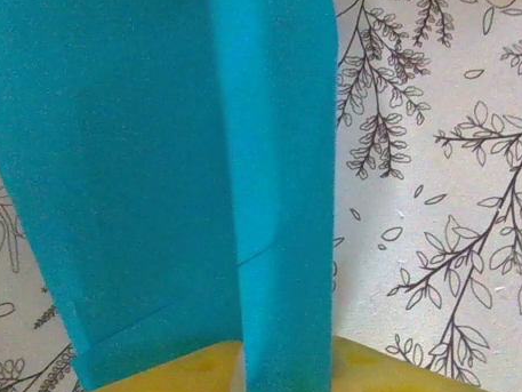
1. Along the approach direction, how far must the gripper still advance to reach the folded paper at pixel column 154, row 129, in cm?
3.7 cm
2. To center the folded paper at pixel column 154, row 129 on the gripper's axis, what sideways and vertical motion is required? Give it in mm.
31 mm left, 39 mm up
